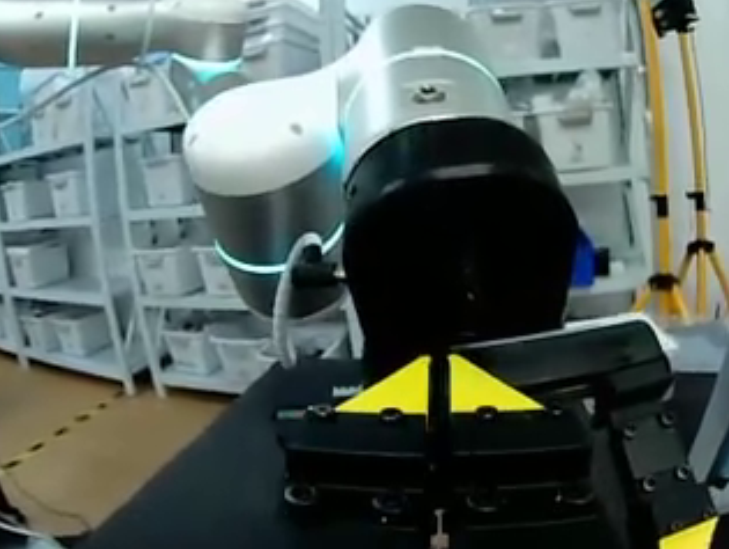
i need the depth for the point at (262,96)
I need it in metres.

0.28 m

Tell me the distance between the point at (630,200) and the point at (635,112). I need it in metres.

0.41 m

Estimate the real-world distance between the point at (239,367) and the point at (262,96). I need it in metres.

2.05 m

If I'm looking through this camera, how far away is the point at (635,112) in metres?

1.76 m

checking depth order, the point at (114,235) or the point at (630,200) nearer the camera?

the point at (630,200)

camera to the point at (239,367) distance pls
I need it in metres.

2.19 m

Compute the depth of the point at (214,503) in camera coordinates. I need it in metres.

0.41 m

